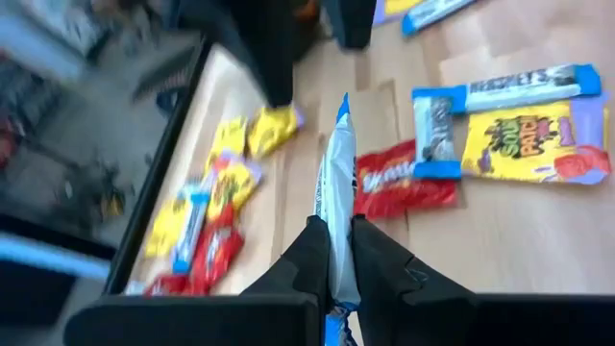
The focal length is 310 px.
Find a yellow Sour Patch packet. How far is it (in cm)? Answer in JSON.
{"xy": [279, 121], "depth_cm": 36.6}
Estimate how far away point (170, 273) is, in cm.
35.7
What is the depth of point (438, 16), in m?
0.321
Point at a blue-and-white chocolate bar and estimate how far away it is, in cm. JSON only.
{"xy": [562, 82], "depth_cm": 21.9}
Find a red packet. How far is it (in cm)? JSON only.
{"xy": [391, 193], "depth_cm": 24.4}
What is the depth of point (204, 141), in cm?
46.5
